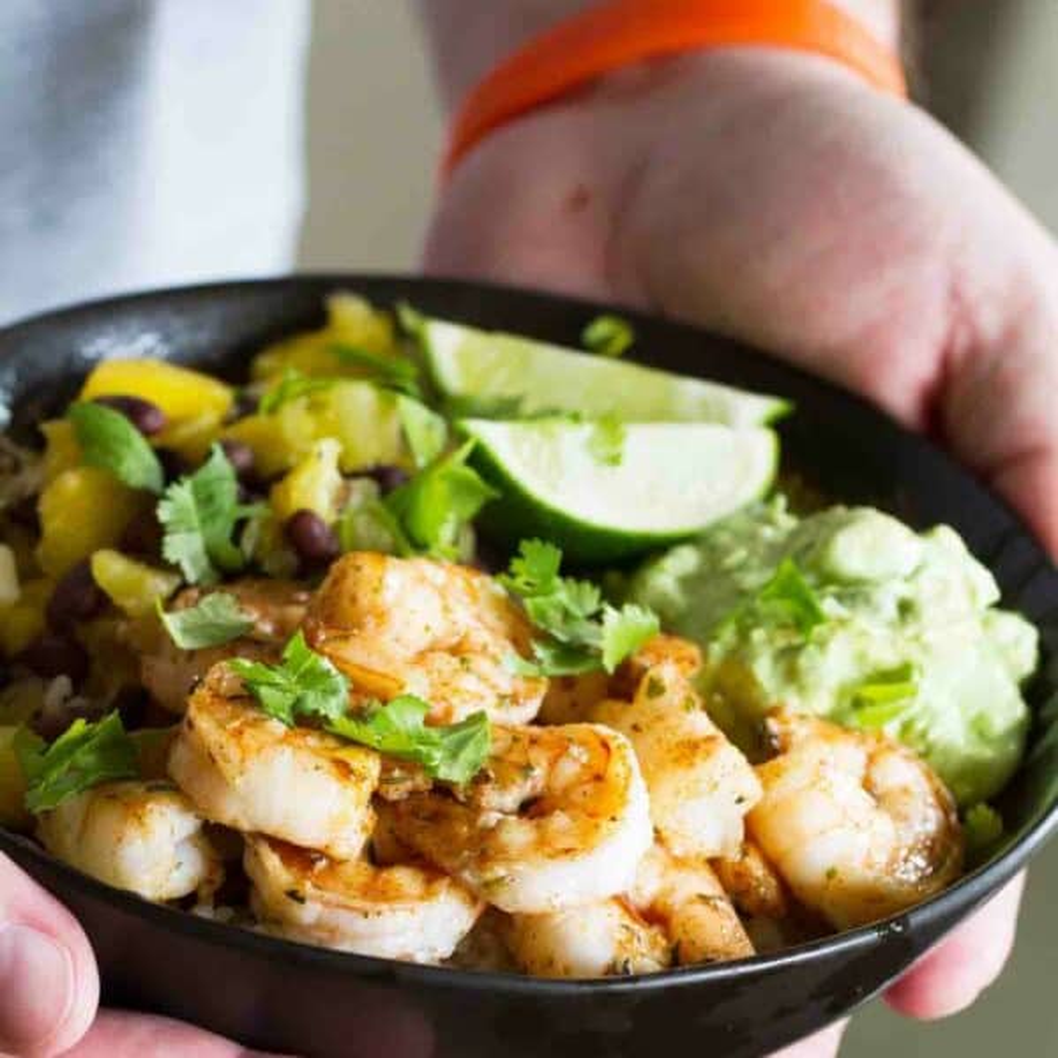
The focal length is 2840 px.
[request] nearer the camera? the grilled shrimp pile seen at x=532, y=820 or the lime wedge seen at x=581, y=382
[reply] It looks like the grilled shrimp pile is nearer.
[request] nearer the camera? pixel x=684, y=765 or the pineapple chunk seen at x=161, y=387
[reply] It looks like pixel x=684, y=765 is nearer.
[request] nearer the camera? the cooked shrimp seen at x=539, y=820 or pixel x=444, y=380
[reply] It looks like the cooked shrimp seen at x=539, y=820 is nearer.
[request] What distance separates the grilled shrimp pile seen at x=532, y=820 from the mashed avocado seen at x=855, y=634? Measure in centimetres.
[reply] Just about 8.2 cm.
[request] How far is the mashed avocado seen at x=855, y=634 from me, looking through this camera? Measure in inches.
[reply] Estimated at 18.4 in.
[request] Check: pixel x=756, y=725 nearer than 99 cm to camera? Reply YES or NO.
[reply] YES
